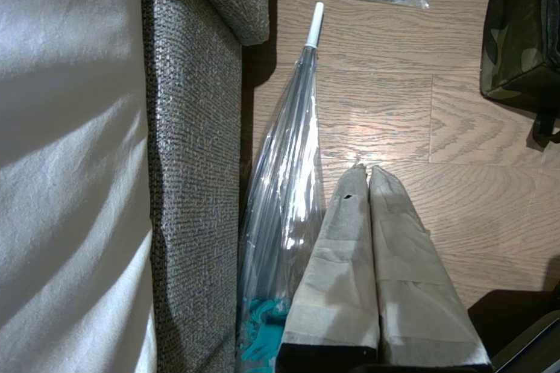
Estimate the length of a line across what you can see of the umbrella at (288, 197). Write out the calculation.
Physical size: about 10.2 cm
Edge pixels: (249, 190), (320, 204)
Apparent size = sqrt((320 - 249)^2 + (204 - 190)^2) = 72 px
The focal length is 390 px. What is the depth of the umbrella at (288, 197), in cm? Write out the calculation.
Distance = focal length * physical size / apparent size = 390 * 10.2 / 72 = 55.2 cm
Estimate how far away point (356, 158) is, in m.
0.59
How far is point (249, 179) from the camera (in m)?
0.58
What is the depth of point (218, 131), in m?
0.38
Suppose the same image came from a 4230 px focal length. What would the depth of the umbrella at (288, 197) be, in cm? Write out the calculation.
Distance = focal length * physical size / apparent size = 4230 * 10.2 / 72 = 599.2 cm
